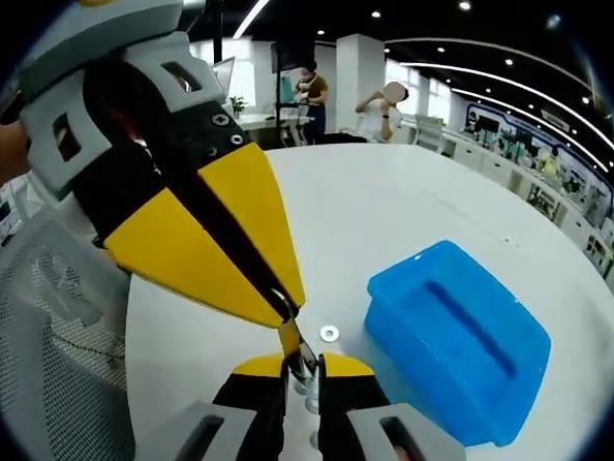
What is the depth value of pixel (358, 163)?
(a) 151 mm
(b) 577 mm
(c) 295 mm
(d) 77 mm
(b)
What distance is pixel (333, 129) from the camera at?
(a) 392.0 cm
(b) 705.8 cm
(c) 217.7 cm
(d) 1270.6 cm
(a)
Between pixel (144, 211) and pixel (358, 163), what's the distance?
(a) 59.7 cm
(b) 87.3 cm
(a)
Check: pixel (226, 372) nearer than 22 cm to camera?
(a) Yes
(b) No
(a)
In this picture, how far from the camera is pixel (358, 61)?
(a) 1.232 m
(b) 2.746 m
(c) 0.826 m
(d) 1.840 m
(b)
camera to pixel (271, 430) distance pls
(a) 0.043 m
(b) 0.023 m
(a)
